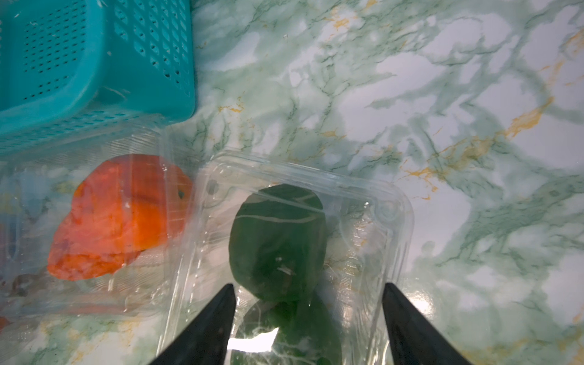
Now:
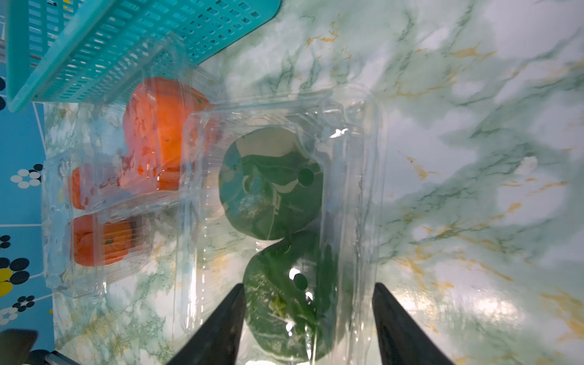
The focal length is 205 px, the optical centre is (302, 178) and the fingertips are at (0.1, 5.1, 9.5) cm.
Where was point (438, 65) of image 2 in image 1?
[314, 140]
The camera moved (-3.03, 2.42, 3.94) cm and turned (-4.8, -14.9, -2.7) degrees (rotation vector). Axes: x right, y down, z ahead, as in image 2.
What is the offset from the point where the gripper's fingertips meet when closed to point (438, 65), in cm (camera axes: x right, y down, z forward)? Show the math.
Same point in image 1: (314, 140)
Lens distortion: small
Corrected for the turn = (314, 140) rotated by (4.8, 14.9, 2.7) degrees = (373, 121)
Parallax in x = 373 - 438 = -65 px
Pixels from centre = 373 - 302 = 71 px
Depth = (focal length * move right - pixels from centre * move ahead) / parallax = (205 * (-3.03) - 71 * 3.94) / (-65) = (-621.15 - 279.74) / (-65) = -900.89 / (-65) = 13.9 cm
Right of the camera ≈ 9.2 cm
Down from the camera ≈ -7.2 cm
From the fingertips = (right, down, depth) - fingertips = (9.2, -7.2, 13.9) - (0.1, 5.1, 9.5) = (9.1, -12.3, 4.4) cm
If I closed now, would that point be between the fingertips? no
